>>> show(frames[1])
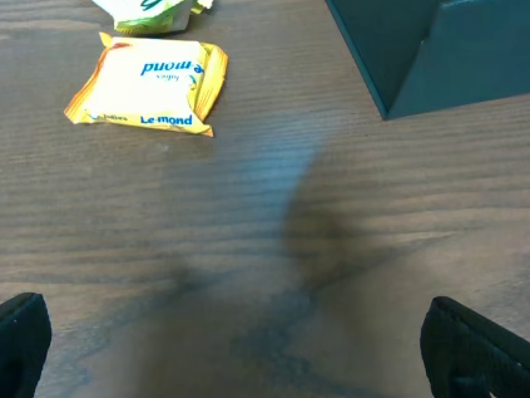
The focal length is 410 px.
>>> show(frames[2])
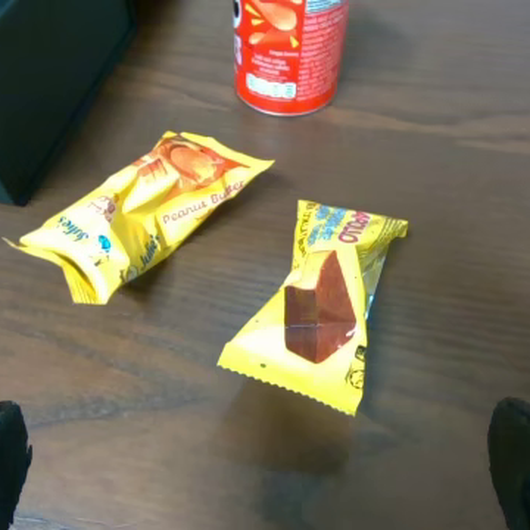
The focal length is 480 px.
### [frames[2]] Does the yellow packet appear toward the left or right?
Left.

